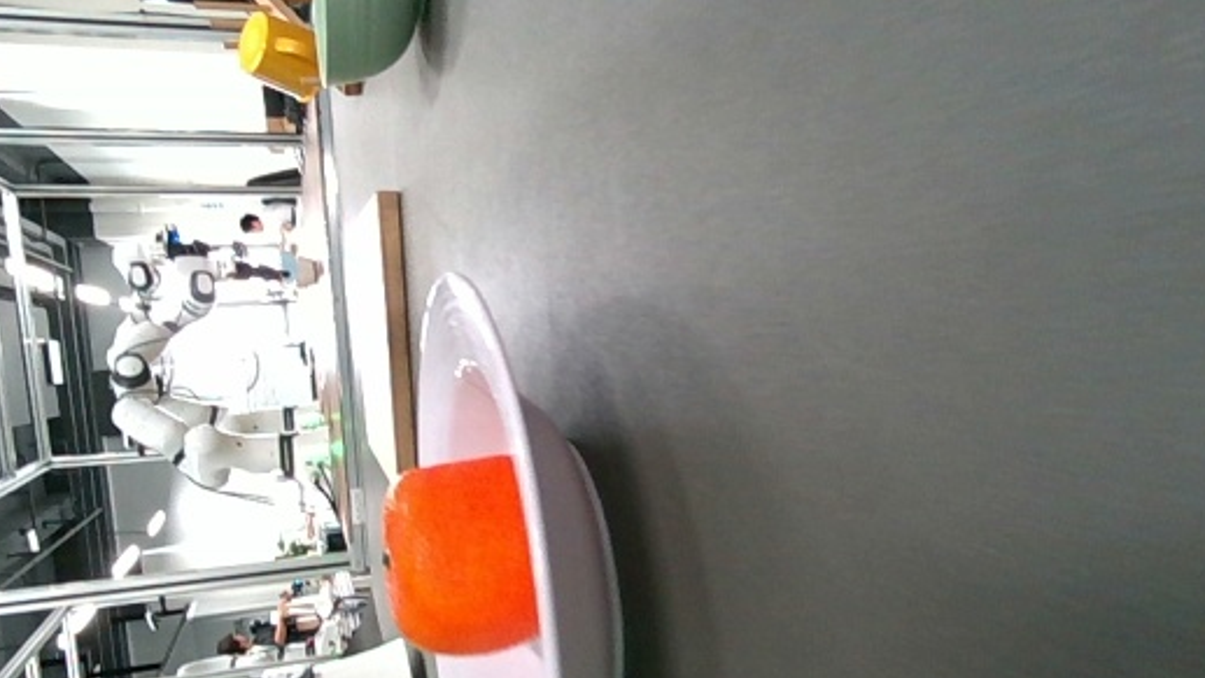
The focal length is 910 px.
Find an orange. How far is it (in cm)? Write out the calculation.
Pixel: (460, 585)
Edges: (442, 467), (472, 653)
Span in pixels = sqrt((472 - 442)^2 + (653 - 467)^2) = 188 px
Real span ≈ 6.0 cm
Distance = focal length * real span / span in pixels = 910 * 6.0 / 188 = 29.0 cm
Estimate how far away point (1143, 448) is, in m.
0.096
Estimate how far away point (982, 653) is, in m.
0.121
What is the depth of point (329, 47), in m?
0.475
